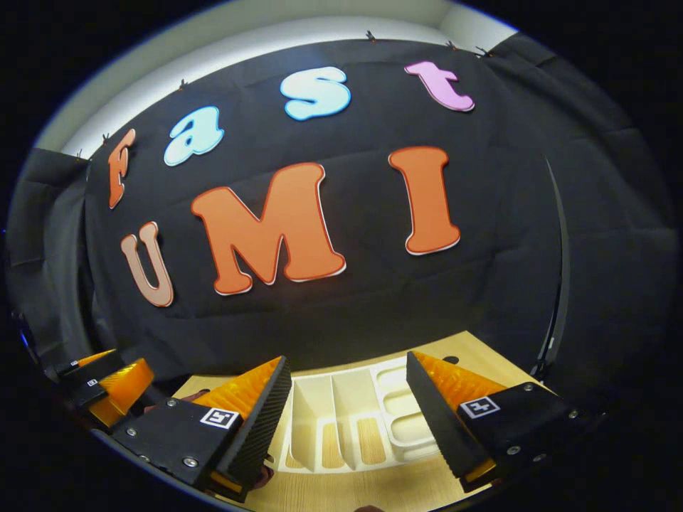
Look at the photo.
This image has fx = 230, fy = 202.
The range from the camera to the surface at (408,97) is 18.5 inches.
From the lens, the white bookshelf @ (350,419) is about 15.3 inches away.
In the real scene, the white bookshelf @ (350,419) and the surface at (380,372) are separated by 6.9 inches, point to point.
